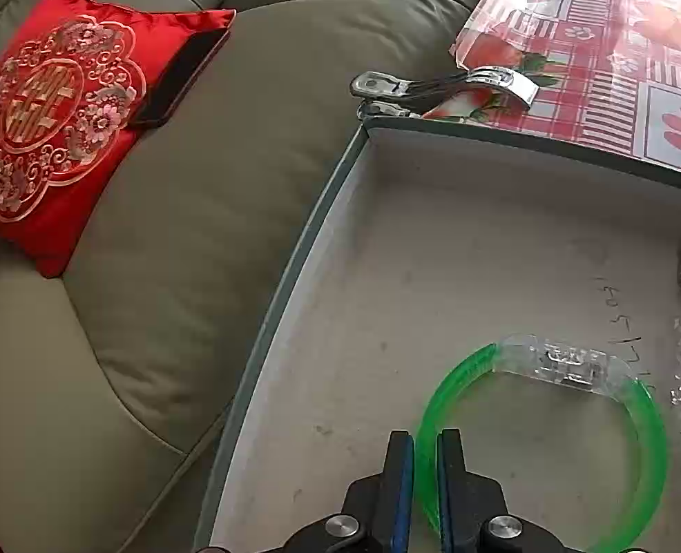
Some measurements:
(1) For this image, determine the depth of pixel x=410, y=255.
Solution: Roughly 15.8 centimeters.
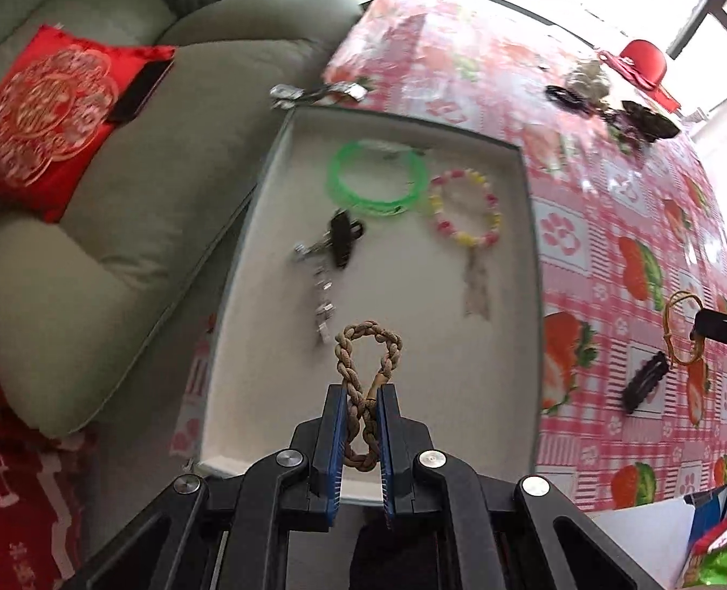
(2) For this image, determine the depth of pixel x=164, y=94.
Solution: Roughly 42.2 centimeters.
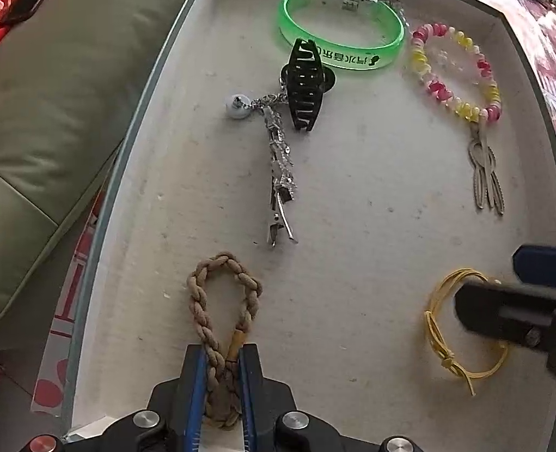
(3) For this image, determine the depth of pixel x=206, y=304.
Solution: Roughly 13.0 centimeters.
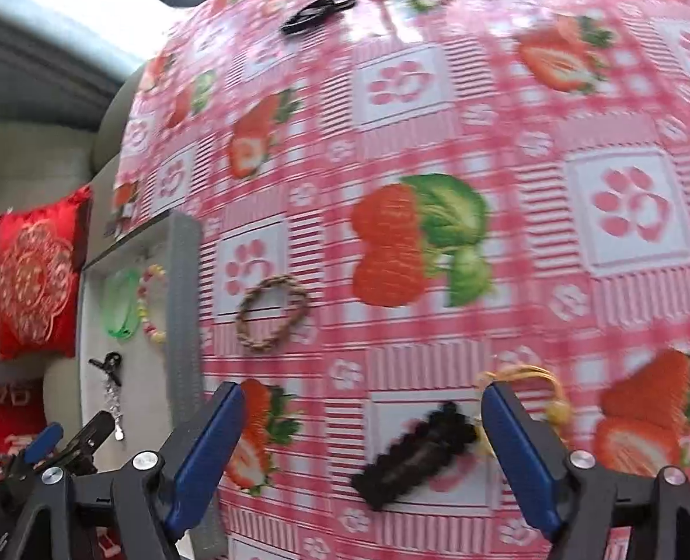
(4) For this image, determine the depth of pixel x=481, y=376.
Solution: Roughly 17.0 centimeters.
